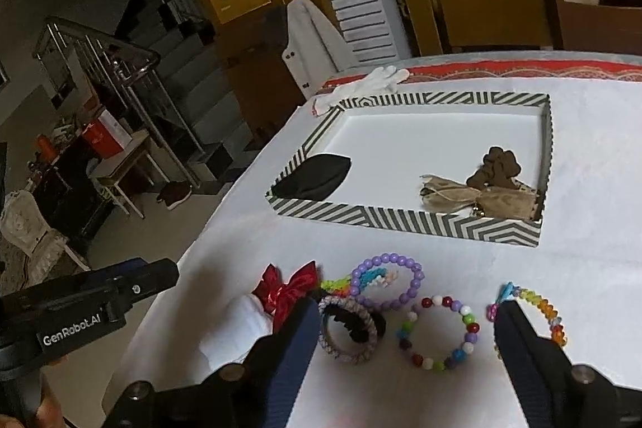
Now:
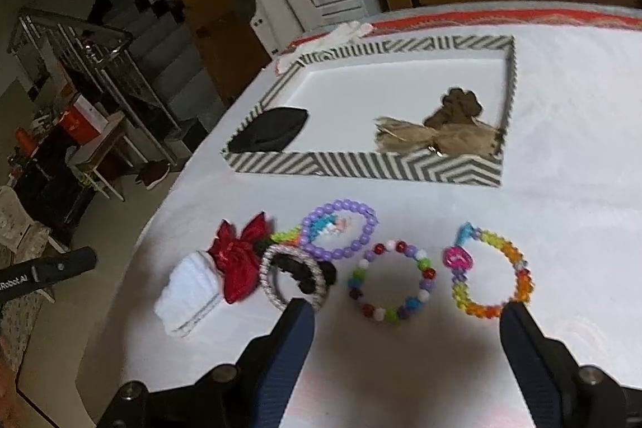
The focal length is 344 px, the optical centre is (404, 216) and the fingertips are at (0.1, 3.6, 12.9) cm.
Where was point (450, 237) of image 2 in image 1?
[493, 294]
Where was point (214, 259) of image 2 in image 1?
[261, 302]
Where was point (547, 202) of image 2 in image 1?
[580, 263]
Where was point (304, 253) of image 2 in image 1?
[357, 305]
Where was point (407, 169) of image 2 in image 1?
[453, 229]
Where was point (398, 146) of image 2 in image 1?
[443, 204]
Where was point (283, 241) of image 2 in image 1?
[333, 290]
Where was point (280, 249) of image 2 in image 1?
[335, 301]
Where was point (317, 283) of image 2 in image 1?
[370, 334]
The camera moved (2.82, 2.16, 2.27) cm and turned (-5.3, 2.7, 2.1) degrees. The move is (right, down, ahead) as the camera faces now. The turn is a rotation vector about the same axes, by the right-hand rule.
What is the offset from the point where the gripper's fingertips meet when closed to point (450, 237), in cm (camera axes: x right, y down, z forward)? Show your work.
Same point in image 1: (493, 294)
Lens distortion: too large to triangulate
Depth ≈ 27.3 cm
Right of the camera = (x − centre x) × depth / focal length = (450 − 404) × 27.3 / 344 = 3.7 cm
Down from the camera = (y − centre y) × depth / focal length = (237 − 216) × 27.3 / 344 = 1.7 cm
From the fingertips = (right, down, depth) − fingertips = (3.7, 1.7, 27.3) − (0.1, 3.6, 12.9) = (3.6, -1.9, 14.4) cm
Between the fingers? no
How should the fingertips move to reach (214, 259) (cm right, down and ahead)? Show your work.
Same point in image 1: (261, 302)
Lens distortion: too large to triangulate
Depth ≈ 29.5 cm
Right of the camera ≈ -18.4 cm
Down from the camera ≈ 4.1 cm
From the fingertips = (right, down, depth) − fingertips = (-18.4, 4.1, 29.5) − (0.1, 3.6, 12.9) = (-18.5, 0.5, 16.6) cm
Between the fingers? no
